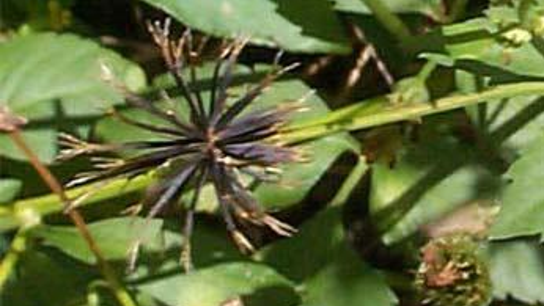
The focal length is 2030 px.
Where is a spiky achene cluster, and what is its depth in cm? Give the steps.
Location: (200, 142)
Opposite edges: (124, 88), (291, 229)
Size in pixels = sqrt((291 - 124)**2 + (229 - 88)**2) = 219 px
True size ~ 2.1 cm
Distance from the camera = focal length * true size / size in pixels = 2030 * 2.1 / 219 = 19.5 cm
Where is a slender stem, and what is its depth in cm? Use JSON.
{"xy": [439, 105], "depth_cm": 20.6}
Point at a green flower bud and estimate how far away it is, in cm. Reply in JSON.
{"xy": [455, 275], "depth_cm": 21.0}
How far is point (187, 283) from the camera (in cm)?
21.9
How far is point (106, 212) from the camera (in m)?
0.224
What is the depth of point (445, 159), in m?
0.228
